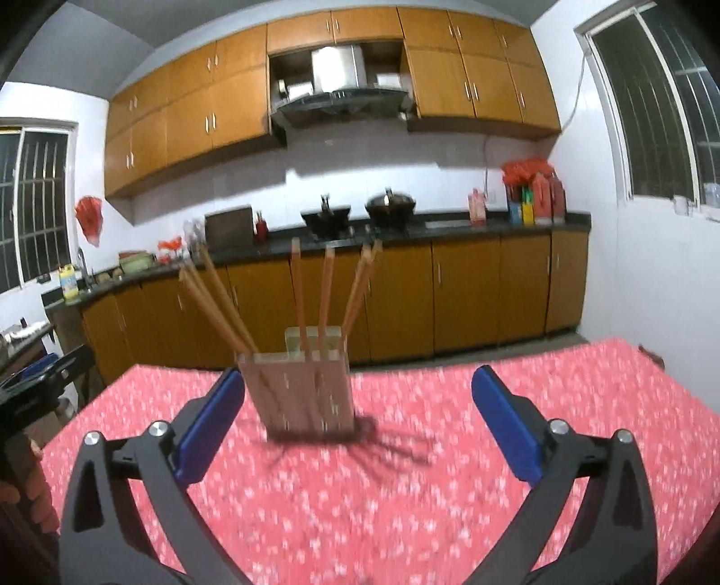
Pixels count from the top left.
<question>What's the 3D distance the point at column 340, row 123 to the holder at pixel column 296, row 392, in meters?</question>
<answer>1.95 m.</answer>
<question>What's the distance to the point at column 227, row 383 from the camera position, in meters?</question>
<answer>0.10 m.</answer>
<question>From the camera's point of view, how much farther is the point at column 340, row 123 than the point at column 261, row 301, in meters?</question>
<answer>0.23 m.</answer>
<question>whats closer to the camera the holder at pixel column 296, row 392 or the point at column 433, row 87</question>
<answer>The holder at pixel column 296, row 392.</answer>
